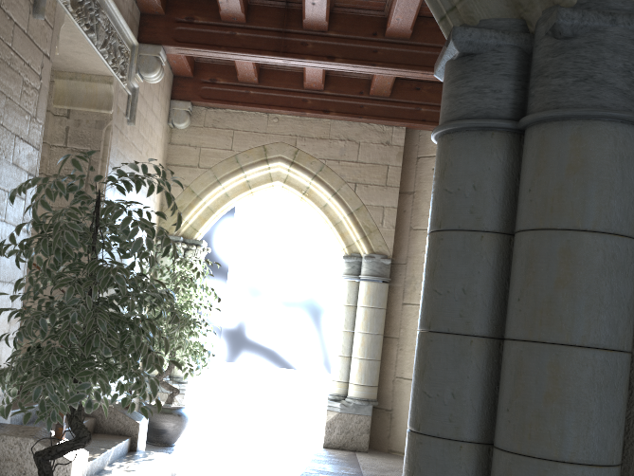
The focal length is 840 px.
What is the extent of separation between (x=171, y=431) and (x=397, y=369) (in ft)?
7.35

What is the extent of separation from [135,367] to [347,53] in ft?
11.7

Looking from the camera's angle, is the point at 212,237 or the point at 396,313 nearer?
the point at 396,313

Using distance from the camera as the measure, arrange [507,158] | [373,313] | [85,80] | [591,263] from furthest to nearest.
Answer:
[373,313] > [85,80] > [507,158] > [591,263]

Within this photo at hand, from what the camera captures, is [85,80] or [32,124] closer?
[32,124]

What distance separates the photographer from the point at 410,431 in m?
1.92

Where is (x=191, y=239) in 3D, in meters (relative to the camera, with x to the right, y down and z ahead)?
(-1.15, 0.01, 7.69)

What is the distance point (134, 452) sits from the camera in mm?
5302

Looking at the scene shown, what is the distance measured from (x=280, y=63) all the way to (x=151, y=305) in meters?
3.21

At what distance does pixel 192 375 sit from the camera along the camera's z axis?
20.4 ft

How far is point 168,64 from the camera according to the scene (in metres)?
7.29

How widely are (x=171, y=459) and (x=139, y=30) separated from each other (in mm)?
3035

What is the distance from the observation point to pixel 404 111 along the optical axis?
24.9ft

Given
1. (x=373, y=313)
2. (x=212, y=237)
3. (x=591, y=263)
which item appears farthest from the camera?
(x=212, y=237)

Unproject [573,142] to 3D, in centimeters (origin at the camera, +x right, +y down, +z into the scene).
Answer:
(52, -19, 174)

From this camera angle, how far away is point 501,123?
6.16 ft

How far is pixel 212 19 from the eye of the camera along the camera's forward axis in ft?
20.0

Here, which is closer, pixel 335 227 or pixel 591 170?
pixel 591 170

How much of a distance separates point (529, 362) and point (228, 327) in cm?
778

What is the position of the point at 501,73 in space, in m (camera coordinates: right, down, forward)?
(0.41, -0.36, 1.91)

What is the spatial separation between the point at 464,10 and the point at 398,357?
19.3 feet

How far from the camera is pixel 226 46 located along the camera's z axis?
20.0ft

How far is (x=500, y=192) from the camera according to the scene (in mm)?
1883
